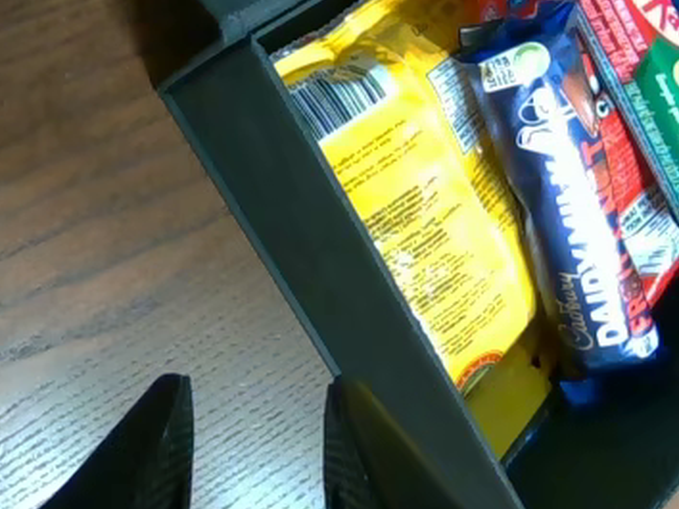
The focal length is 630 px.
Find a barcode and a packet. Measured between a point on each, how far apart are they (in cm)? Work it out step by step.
Barcode: at (328, 100), depth: about 18.5 cm
Packet: at (371, 75), depth: about 18.9 cm
Difference in the image plane: about 1.5 cm
Depth difference = 18.9 - 18.5 = 0.4 cm
Total distance = sqrt(difference in the image plane^2 + depth difference^2) = sqrt(1.5^2 + 0.4^2) = 1.6 cm
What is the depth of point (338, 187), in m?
0.143
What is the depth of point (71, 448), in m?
0.202
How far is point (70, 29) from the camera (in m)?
0.199
